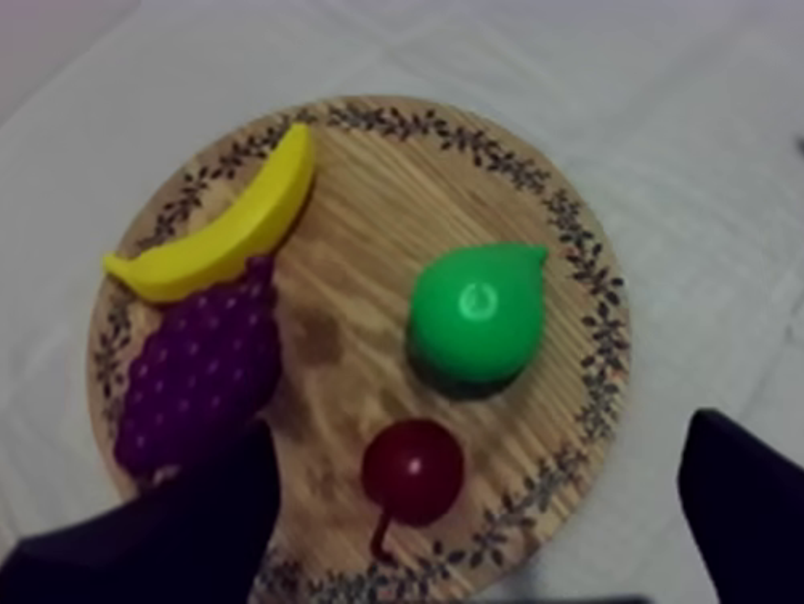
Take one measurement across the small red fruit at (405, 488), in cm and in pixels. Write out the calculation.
Real size ≈ 4.7 cm
Edge pixels: (367, 493), (462, 481)
Size in pixels = √((462 - 367)² + (493 - 481)²) = 96 px
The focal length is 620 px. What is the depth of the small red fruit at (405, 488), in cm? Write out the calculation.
Depth = focal length · real size / size in pixels = 620 · 4.7 / 96 = 30.4 cm
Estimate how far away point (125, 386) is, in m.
0.327
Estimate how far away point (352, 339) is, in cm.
35.5
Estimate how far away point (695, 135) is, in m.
0.434
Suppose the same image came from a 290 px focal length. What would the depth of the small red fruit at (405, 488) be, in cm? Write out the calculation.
Depth = focal length · real size / size in pixels = 290 · 4.7 / 96 = 14.2 cm
